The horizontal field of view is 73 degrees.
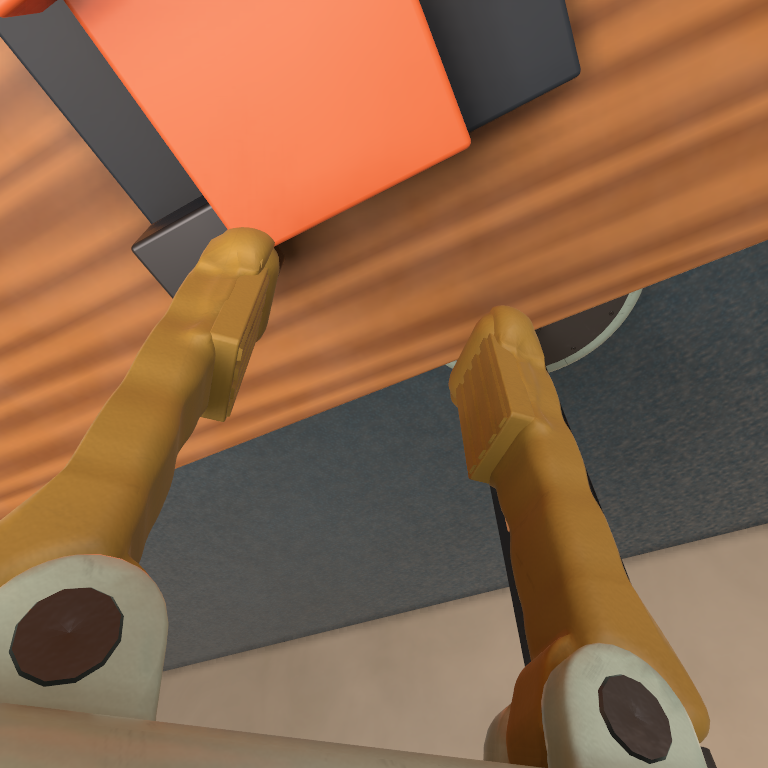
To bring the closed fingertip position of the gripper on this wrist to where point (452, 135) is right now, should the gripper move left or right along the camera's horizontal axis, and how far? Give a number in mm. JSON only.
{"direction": "right", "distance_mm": 23}

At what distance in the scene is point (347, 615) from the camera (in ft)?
6.499

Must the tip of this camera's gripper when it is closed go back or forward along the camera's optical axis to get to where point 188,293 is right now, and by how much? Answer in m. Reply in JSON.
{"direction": "back", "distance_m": 0.032}

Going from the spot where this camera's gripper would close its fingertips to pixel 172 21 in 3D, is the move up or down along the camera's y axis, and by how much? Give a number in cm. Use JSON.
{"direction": "up", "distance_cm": 7.6}

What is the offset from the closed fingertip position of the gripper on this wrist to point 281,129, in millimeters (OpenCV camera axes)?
(-26, -57, 14)

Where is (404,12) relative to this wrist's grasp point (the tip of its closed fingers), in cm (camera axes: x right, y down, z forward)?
(0.8, -7.8, -0.4)

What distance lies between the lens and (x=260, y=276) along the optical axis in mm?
114

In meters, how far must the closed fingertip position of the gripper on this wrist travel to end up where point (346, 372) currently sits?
0.130

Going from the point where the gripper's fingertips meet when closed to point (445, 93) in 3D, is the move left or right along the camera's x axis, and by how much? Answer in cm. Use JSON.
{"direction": "right", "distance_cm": 2.0}

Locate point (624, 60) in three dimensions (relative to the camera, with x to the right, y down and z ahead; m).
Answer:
(0.082, -0.111, 0.178)

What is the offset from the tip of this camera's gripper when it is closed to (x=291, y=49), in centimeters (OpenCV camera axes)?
(-2.1, -7.2, 0.2)

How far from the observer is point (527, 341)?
12.6 centimetres

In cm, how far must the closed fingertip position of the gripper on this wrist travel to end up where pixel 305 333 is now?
12.0

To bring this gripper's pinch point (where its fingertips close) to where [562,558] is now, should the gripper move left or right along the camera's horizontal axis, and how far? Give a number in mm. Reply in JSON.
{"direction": "right", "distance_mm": 32}

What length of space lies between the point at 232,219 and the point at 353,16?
2.61 inches

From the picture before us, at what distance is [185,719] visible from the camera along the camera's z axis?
2.070 metres

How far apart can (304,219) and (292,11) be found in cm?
5.4

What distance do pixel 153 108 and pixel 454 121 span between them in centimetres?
8.4

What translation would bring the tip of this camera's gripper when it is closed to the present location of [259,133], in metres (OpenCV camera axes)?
(-0.032, -0.056, 0.014)

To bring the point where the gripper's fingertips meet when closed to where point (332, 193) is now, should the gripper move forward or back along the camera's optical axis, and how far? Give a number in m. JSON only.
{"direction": "forward", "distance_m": 0.025}
